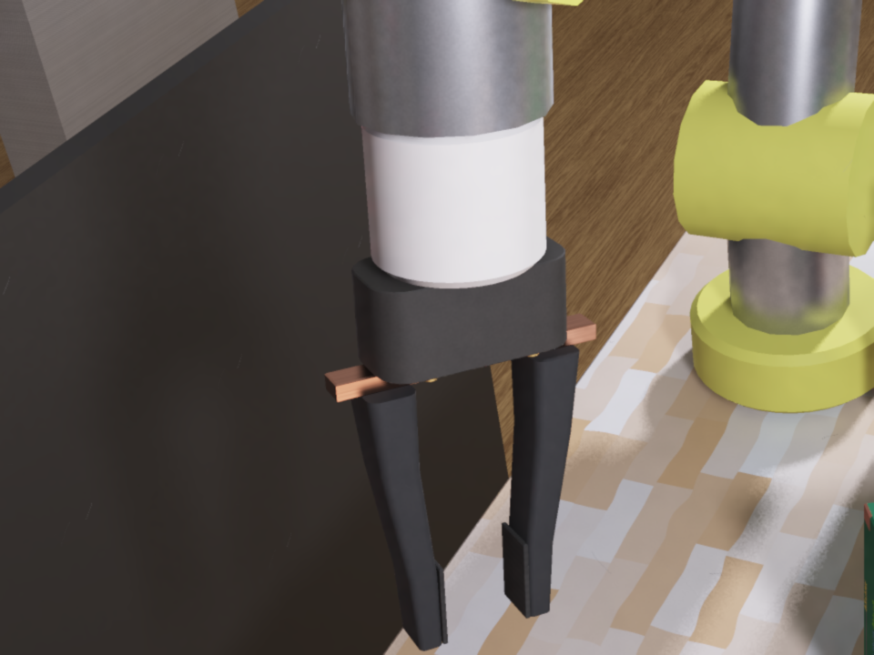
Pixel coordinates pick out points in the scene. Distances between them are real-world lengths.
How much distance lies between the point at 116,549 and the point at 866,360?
1.372 feet

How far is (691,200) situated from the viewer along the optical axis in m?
0.71

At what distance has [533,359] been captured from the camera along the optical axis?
0.47m

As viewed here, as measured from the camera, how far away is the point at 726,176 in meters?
0.69

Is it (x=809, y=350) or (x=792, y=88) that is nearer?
(x=792, y=88)

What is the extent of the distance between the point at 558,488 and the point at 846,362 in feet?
0.92

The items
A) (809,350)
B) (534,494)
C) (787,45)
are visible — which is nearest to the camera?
(534,494)

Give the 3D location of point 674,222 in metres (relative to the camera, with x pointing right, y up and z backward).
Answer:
(0.422, 0.187, -2.686)

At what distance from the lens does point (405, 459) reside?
1.502ft

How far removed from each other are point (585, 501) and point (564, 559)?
0.132 ft

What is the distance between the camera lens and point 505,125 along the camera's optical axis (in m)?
0.41

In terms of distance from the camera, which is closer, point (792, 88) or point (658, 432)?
point (792, 88)

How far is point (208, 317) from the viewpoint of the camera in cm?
88.7

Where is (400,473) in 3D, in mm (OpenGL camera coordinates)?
(-11, -44, -459)

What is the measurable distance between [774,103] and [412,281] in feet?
1.01

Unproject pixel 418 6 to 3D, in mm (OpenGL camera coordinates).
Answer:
(-5, 84, -393)

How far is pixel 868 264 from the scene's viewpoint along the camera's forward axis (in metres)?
0.84

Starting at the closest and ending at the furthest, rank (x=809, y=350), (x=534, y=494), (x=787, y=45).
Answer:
1. (x=534, y=494)
2. (x=787, y=45)
3. (x=809, y=350)

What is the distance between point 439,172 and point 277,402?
0.57 meters

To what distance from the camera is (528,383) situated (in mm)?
474

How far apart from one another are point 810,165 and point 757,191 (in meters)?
0.03

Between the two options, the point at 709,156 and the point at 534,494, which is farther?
the point at 709,156

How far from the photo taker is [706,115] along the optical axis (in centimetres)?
69.9
